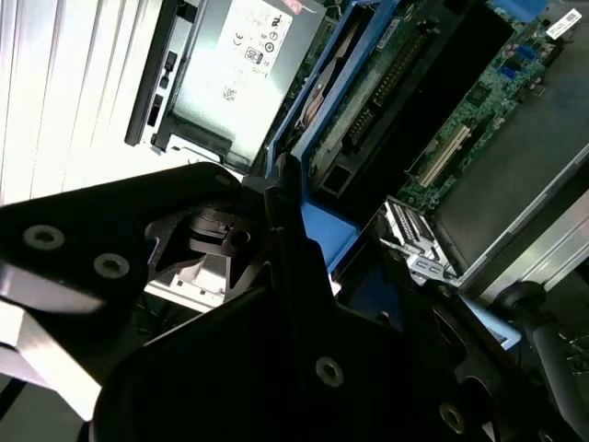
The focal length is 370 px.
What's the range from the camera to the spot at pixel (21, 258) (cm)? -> approximately 6.1 cm
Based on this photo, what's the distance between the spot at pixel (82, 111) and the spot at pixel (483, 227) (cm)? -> approximately 49.5 cm
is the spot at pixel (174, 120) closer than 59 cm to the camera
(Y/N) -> Y
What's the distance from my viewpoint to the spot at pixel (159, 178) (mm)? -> approximately 95 mm
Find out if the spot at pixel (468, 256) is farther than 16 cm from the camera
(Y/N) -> Y
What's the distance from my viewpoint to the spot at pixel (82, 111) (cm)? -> approximately 45.1 cm
